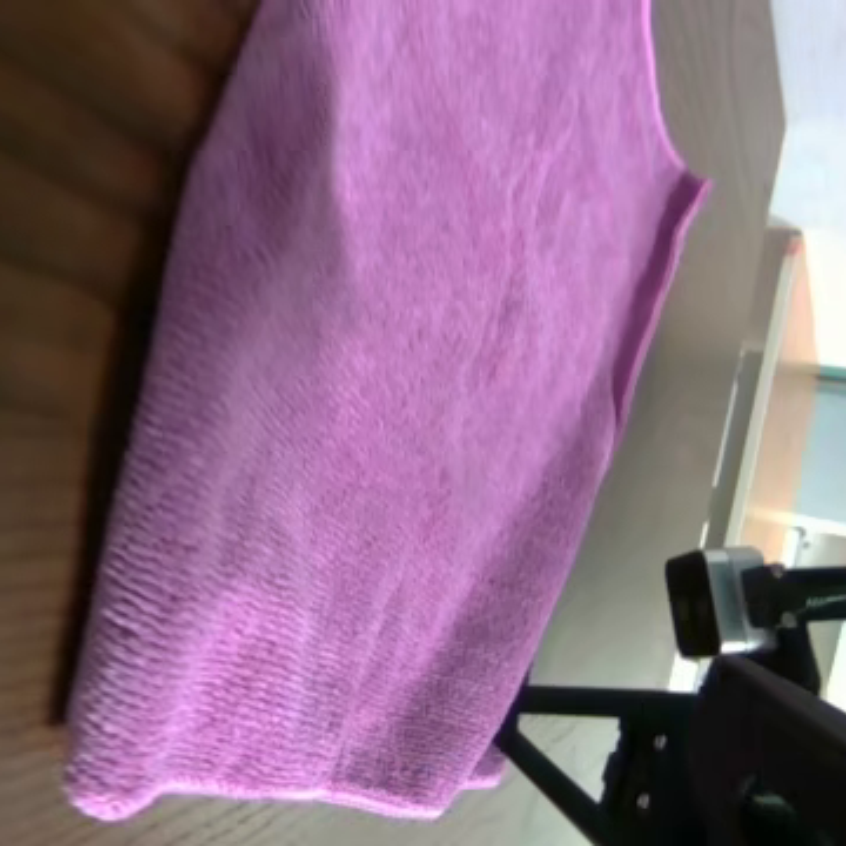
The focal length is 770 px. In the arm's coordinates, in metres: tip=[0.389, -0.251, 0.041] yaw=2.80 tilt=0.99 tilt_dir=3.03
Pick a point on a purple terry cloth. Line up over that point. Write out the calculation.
Purple terry cloth: pixel (440, 203)
Going straight down, the gripper lands at: (48, 584)
Error right in the picture ~ 0.120 m
Error up in the picture ~ 0.062 m
Picture right, in the arm's axes = (cos(yaw), sin(yaw)) = (cos(2.80), sin(2.80)) = (-0.942, 0.335)
Picture up, in the arm's axes = (-sin(yaw), cos(yaw)) = (-0.335, -0.942)
Move = error right * picture right + error up * picture up = 0.120 * (-0.942, 0.335) + 0.062 * (-0.335, -0.942) = (-0.134, -0.018) m
Goal = tip + move = (0.389, -0.251) + (-0.134, -0.018) = (0.255, -0.269) m
Distance to move = sqrt((-0.134)**2 + (-0.018)**2) = 0.135 m
Lined up before moving (within 0.02 m)? 0.135 >= 0.02, so no
